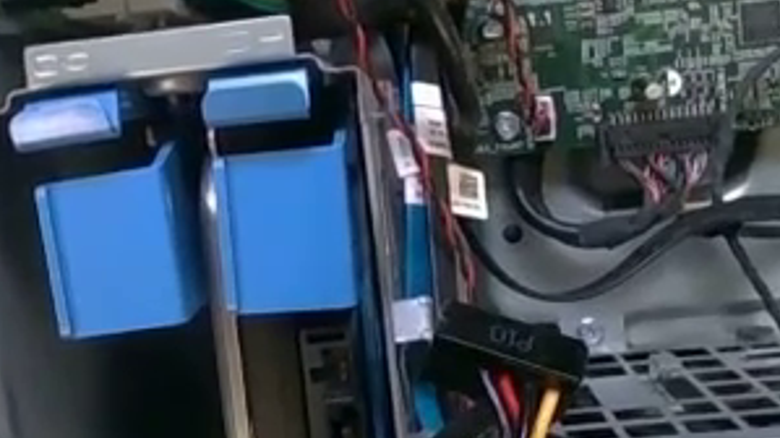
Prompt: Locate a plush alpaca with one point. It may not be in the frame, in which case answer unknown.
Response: unknown

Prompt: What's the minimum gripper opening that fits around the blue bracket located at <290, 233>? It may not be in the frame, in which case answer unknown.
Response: About 2.1 centimetres across.

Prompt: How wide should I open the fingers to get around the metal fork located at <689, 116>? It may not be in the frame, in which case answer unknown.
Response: unknown

